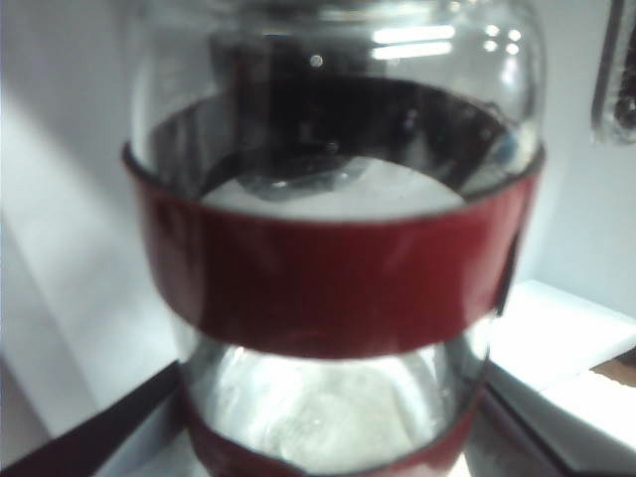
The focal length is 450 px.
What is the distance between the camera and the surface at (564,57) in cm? 21.0 cm
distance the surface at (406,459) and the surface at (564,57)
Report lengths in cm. 21.5 cm
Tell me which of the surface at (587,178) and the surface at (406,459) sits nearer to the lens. The surface at (406,459)
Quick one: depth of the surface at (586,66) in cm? 20.5 cm
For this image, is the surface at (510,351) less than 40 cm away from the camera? Yes
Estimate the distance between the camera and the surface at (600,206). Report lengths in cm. 22.3 cm
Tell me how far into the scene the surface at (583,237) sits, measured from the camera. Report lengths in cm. 23.5 cm
